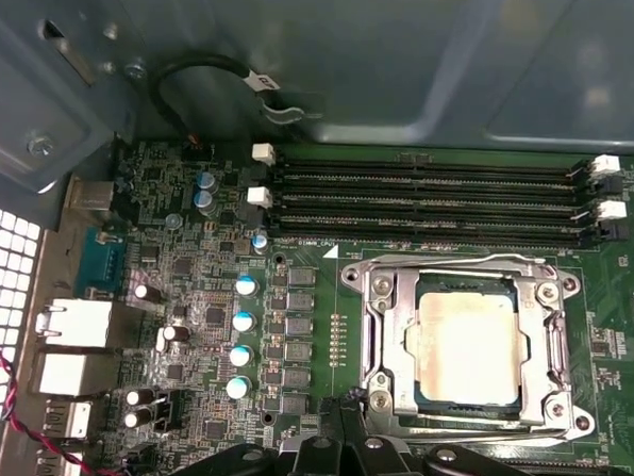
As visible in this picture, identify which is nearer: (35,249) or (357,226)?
(35,249)

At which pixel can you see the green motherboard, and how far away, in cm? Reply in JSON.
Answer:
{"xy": [194, 305], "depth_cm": 18.4}

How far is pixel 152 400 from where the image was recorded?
0.169m

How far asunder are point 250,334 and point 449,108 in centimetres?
12.6

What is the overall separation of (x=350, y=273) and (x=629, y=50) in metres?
0.126

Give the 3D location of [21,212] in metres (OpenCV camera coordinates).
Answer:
(-0.103, -0.009, 0.146)

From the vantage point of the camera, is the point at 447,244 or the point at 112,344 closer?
the point at 112,344

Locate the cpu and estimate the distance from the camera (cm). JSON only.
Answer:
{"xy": [467, 345], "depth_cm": 16.9}

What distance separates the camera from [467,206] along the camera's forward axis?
191mm

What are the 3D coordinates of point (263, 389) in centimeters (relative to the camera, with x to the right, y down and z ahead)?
(-2.2, 6.3, 17.4)

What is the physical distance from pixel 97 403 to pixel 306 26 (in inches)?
6.31

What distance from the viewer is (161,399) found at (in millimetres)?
166

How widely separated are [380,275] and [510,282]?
55 millimetres

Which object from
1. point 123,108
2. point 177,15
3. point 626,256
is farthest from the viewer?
point 626,256

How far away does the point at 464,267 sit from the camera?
0.182 meters

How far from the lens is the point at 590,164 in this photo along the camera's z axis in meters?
0.182

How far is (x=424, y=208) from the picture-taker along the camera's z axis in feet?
0.629

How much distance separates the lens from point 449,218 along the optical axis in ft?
0.624

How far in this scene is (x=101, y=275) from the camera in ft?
0.593
